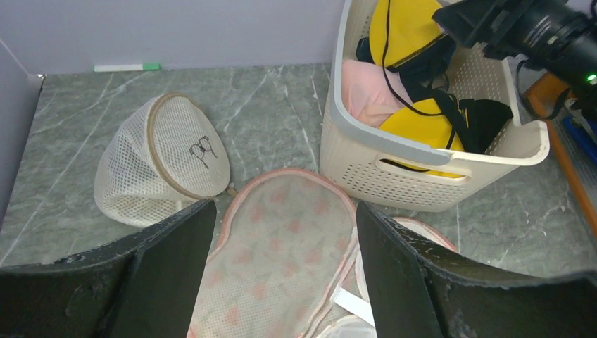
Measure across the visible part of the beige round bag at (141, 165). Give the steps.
Actual size ~ 18.3 cm
Edges: (94, 187), (215, 132)
Apparent size = sqrt((215 - 94)**2 + (187 - 132)**2) = 133 px
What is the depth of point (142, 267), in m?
0.08
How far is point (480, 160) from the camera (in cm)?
33.5
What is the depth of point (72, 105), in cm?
53.9
